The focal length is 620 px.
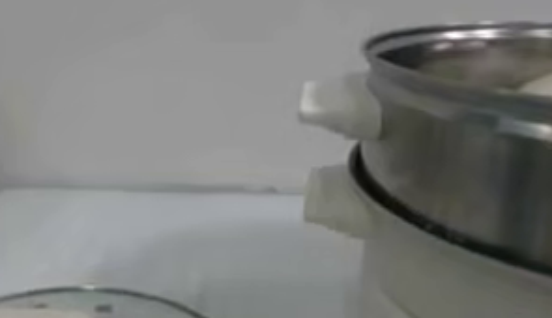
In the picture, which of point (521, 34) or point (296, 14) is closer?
point (521, 34)

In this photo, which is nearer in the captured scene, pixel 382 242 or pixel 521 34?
pixel 382 242

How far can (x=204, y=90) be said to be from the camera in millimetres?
700

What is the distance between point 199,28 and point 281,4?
93 mm

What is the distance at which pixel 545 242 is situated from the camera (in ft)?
0.857

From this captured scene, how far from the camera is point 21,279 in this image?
529 millimetres

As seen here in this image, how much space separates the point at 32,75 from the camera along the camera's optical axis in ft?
2.277

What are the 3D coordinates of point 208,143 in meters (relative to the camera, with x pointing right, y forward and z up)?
(-0.081, 0.720, 0.018)

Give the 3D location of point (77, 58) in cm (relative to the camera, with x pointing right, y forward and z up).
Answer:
(-22.7, 68.8, 11.3)

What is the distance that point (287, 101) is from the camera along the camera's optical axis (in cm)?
70.4

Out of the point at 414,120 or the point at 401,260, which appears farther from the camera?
the point at 401,260

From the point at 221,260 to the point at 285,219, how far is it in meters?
0.113

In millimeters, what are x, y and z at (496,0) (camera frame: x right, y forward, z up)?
(226, 666, 162)

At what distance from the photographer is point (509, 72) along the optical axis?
460 mm

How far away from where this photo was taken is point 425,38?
0.439 meters

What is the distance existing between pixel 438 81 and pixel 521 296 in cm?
10.0

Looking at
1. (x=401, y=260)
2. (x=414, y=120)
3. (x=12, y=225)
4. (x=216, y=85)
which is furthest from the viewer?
(x=216, y=85)

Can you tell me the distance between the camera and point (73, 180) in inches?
28.93

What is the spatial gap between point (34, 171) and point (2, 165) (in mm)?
41

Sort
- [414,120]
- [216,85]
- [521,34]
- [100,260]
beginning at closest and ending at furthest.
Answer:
[414,120] < [521,34] < [100,260] < [216,85]

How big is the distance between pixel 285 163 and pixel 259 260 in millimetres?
179

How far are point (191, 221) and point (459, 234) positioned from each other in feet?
1.326

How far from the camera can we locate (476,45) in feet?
1.490
